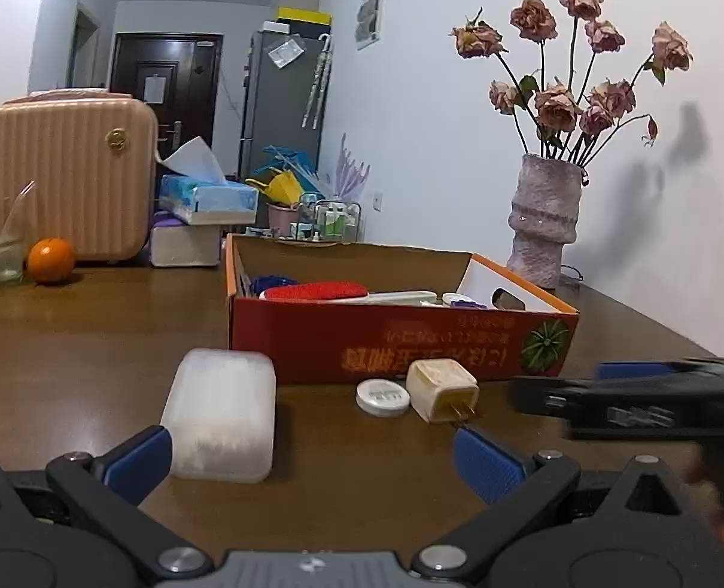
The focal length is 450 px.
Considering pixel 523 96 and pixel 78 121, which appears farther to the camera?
pixel 523 96

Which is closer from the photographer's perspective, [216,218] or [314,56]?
[216,218]

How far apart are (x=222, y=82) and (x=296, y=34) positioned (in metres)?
1.666

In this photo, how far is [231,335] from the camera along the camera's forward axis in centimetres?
30.3

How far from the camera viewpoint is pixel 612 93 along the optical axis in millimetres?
590

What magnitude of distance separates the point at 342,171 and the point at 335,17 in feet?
4.191

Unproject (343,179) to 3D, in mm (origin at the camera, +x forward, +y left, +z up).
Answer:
(2560, 99, 669)

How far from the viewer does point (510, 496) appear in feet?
0.255

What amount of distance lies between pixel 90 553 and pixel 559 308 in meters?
0.442

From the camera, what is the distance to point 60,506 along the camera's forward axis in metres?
0.070

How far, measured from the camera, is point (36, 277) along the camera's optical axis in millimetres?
436

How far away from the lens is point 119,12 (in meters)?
3.456

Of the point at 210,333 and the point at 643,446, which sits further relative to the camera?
the point at 210,333

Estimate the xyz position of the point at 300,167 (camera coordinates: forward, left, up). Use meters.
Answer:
(2.608, 0.362, 0.764)

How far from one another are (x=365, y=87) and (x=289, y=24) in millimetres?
1133

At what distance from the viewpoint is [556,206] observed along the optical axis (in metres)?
0.726

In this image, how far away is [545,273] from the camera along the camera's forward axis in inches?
30.55

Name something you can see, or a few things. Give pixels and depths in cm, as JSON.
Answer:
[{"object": "red cardboard box", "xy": [401, 345], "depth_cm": 34.5}, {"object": "pink ribbed case", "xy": [57, 177], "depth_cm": 47.1}, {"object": "round white cap", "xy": [381, 397], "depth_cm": 32.0}, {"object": "frosted white plastic case", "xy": [221, 414], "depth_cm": 22.1}, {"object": "cream plug adapter", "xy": [441, 390], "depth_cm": 30.3}]
